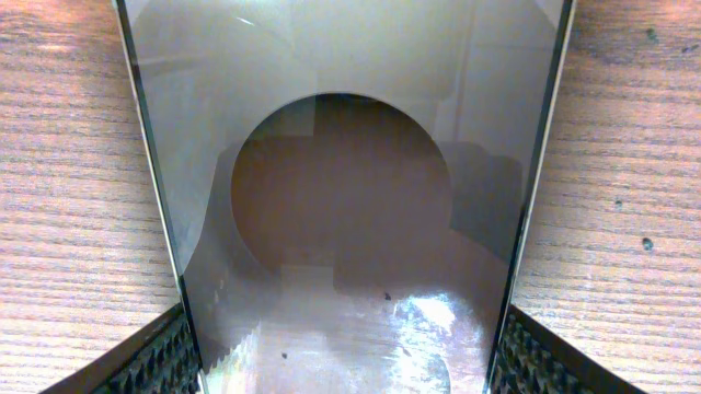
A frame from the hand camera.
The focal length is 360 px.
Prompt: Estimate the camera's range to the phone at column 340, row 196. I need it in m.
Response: Approximately 0.077 m.

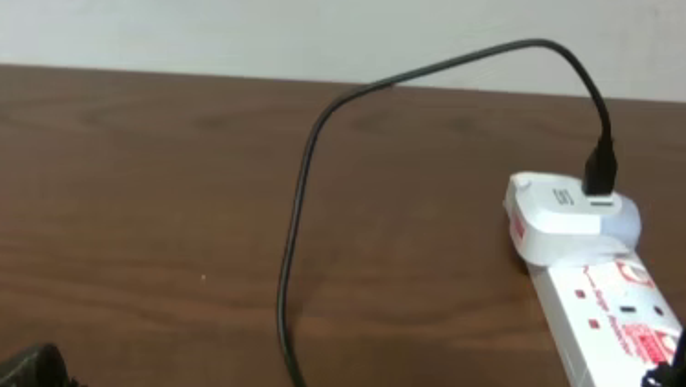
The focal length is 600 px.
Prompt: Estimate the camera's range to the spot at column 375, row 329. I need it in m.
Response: Approximately 0.322 m.

